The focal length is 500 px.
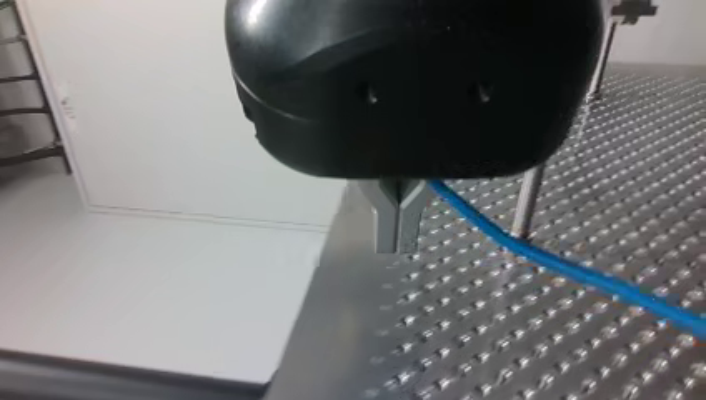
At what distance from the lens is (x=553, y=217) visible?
37.8cm

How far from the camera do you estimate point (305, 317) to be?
287 mm

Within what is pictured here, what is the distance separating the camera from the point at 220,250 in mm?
1467

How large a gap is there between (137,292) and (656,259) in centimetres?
126.0

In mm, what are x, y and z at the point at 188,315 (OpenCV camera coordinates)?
(-417, 246, 1246)

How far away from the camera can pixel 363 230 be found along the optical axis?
362 mm

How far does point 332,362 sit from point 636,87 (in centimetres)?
57.1

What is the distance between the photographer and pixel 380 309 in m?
0.29

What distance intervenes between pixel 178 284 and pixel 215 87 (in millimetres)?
527

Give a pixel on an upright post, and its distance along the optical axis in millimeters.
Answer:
(527, 200), 330 millimeters

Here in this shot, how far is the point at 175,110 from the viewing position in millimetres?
1389

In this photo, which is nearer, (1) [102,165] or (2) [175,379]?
(2) [175,379]

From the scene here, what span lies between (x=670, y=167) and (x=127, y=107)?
1353 millimetres

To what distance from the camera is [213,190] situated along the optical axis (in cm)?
151.5

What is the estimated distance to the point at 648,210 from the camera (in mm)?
387

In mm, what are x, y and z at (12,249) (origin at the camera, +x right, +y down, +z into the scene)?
(-1005, 97, 1471)

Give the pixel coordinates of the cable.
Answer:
(573,269)

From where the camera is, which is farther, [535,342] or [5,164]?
[5,164]

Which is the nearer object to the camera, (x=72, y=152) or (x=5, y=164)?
(x=72, y=152)
